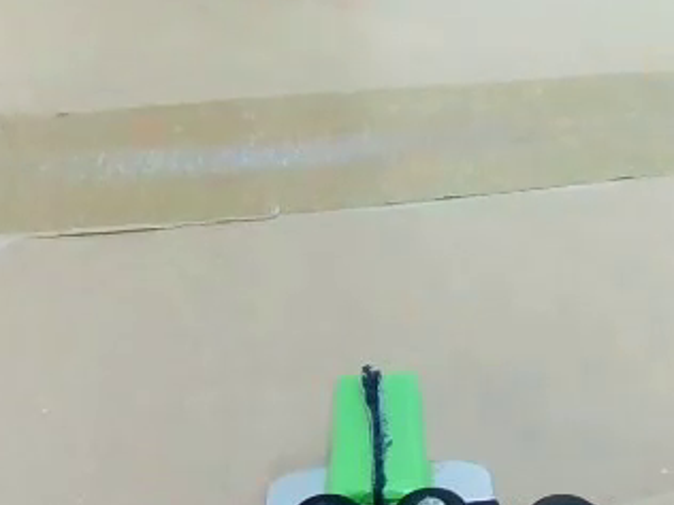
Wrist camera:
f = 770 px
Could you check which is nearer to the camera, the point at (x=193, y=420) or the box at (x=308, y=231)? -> The point at (x=193, y=420)
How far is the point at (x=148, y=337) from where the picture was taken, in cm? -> 16.7 centimeters
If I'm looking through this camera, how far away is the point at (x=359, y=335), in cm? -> 17.0 centimeters
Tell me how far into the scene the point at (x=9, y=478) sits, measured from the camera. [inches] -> 5.7 inches
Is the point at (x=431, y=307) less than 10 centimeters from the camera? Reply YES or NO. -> NO
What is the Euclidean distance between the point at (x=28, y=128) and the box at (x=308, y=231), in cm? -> 9.7 centimeters
